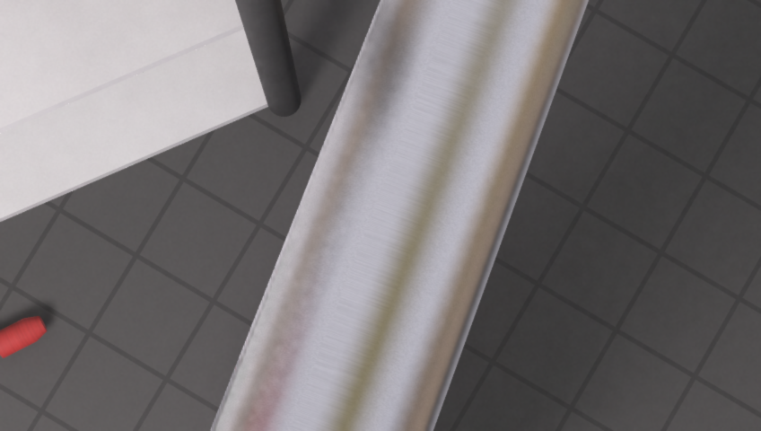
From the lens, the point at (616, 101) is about 1.041 m away.
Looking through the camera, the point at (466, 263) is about 0.675 m away.
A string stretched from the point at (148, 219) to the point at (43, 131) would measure 0.068 m.
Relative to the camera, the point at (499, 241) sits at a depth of 0.697 m.
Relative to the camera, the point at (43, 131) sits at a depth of 1.029 m.
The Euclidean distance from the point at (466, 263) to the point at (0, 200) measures 0.412 m.
